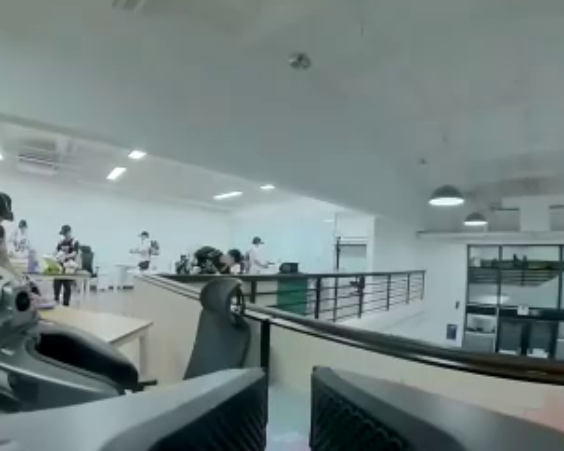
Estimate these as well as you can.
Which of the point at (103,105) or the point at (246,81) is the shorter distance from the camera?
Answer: The point at (103,105).
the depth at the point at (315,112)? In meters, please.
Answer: ~3.50 m.
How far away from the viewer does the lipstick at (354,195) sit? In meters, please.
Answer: I'd need a view that shows the lipstick, and this one doesn't.
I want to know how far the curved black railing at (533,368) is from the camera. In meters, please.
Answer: ~0.51 m.
